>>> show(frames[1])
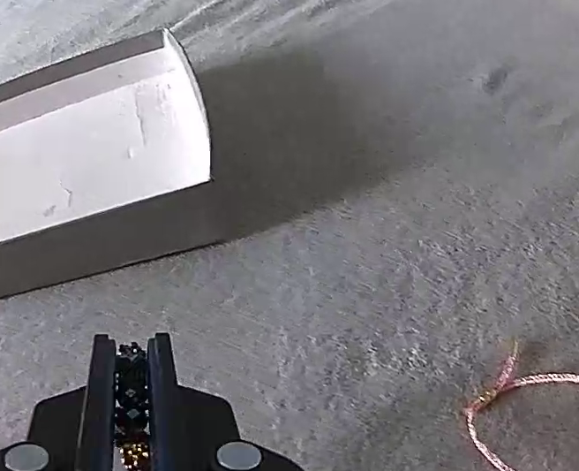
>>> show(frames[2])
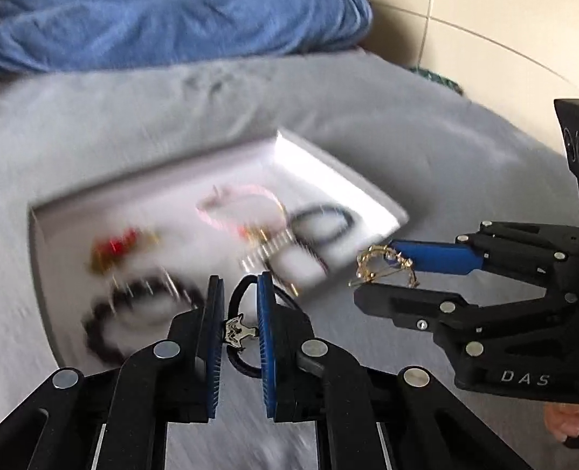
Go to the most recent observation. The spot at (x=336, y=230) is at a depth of 31.1 cm.
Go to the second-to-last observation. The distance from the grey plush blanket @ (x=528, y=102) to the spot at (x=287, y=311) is 20.5 cm.
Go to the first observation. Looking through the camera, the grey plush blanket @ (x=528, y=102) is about 30.9 cm away.
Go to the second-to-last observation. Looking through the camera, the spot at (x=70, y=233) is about 23.1 cm away.
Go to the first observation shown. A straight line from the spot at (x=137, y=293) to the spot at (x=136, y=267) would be 1.7 cm long.
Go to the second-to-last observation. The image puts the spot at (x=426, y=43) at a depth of 37.7 cm.
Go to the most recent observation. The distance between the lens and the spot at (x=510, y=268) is 16.1 cm.
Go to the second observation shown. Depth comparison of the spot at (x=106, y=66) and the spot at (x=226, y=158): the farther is the spot at (x=106, y=66).
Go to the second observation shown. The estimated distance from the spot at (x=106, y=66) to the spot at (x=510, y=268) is 90.3 cm.
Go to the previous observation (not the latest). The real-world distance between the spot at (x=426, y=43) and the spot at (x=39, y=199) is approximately 29.2 cm.
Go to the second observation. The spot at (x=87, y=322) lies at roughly 19.0 cm from the camera.
